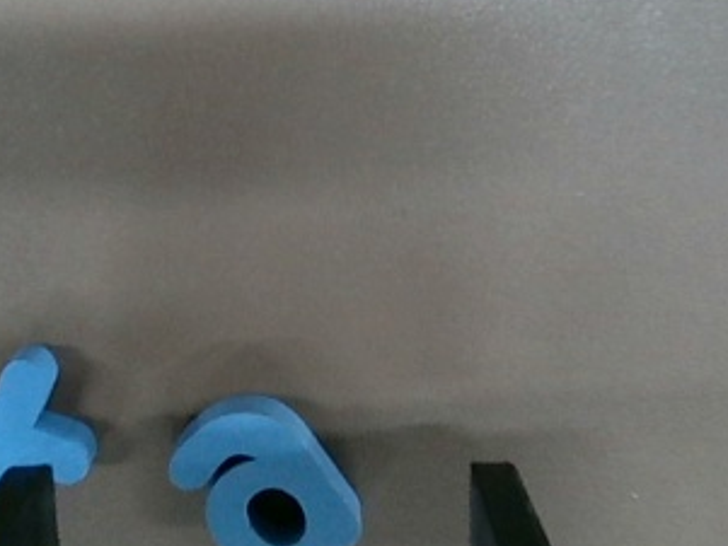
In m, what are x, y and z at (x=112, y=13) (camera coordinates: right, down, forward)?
(-0.042, -0.044, 0.152)

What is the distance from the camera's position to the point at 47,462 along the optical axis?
0.17 meters

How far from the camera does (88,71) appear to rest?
0.15 meters

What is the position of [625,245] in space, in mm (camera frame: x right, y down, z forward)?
(45, -5, 165)

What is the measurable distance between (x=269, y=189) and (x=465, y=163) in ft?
0.11

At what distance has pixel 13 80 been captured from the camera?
155mm

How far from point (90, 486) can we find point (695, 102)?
0.417ft

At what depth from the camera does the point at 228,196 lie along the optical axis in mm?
161

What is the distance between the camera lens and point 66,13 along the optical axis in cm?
15.2

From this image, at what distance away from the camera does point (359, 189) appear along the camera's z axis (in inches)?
6.34

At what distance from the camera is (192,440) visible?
16.6cm

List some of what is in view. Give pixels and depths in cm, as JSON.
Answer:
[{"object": "round blue letter", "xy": [264, 486], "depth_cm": 16.8}]

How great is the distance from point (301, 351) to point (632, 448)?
0.06 m

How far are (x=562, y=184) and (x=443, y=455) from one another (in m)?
0.05

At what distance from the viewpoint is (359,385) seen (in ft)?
0.56
